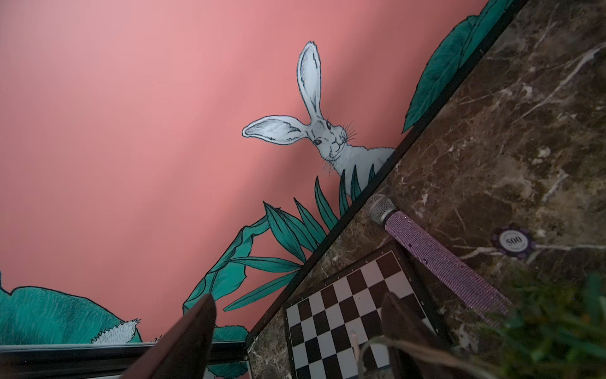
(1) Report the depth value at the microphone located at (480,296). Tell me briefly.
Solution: The microphone appears at a camera distance of 26.2 cm.
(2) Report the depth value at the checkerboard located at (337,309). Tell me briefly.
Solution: The checkerboard appears at a camera distance of 38.2 cm.
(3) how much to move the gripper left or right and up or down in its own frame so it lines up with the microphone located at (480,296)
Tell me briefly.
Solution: Shift 22.6 cm right and 14.7 cm down.
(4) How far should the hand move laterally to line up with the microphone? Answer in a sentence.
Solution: The side-to-side move that centers the gripper on the microphone is 22.6 cm right.
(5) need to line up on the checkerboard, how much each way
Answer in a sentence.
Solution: Centering the claw on the checkerboard means moving it 7.2 cm right and 27.4 cm down.
